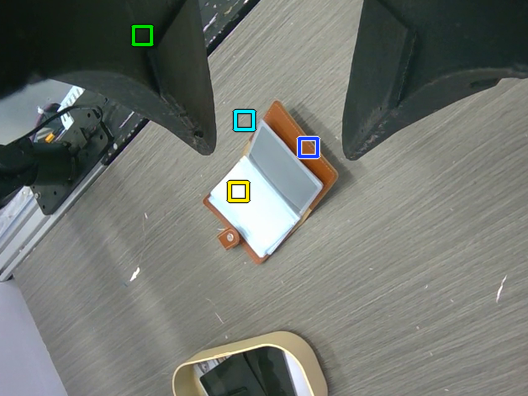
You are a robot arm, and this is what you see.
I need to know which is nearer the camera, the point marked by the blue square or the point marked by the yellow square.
The point marked by the blue square
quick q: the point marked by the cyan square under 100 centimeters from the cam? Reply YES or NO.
YES
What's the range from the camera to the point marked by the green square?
~6.5 centimeters
